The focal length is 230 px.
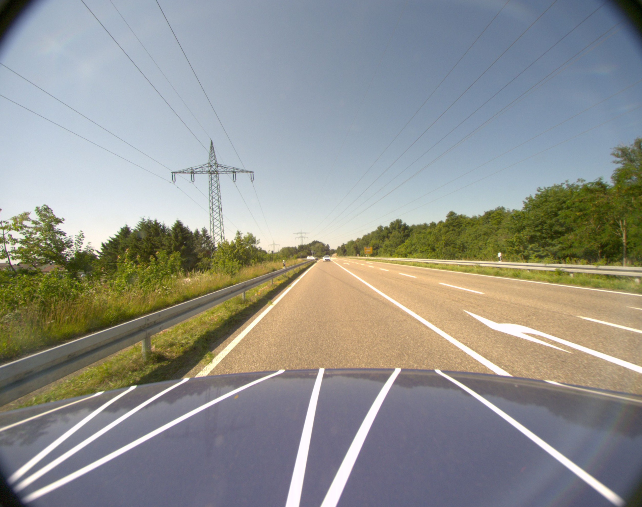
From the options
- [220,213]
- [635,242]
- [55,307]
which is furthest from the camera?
[220,213]

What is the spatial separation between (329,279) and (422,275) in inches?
268

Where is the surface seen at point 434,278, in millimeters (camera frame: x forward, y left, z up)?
(14318, -7097, -1418)

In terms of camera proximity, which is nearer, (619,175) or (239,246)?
(619,175)

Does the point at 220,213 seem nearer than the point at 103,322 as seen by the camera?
No

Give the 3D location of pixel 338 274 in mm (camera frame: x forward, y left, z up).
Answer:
(19535, -1409, -1560)

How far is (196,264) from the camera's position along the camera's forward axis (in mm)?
52147

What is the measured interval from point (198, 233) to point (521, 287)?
80.6 metres

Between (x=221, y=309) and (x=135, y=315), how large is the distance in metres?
3.48

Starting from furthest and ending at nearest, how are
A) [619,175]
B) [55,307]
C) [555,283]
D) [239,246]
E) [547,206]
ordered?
[239,246] → [547,206] → [619,175] → [555,283] → [55,307]

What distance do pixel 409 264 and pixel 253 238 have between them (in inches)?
1104

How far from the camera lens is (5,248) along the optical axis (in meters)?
9.93

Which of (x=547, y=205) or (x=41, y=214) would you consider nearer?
(x=41, y=214)

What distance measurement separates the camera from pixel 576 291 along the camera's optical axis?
855 cm

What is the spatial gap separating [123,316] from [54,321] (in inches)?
51.7

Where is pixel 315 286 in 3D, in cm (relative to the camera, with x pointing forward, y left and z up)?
(1192, 33, -160)

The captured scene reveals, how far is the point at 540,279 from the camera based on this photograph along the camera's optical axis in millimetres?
10524

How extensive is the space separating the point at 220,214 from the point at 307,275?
31411mm

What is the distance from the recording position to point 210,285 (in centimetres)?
1171

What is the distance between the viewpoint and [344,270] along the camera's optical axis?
23950 millimetres

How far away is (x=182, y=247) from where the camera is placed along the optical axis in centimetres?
4900

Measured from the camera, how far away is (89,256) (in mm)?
13035

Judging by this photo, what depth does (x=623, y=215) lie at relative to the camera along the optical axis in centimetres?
1298
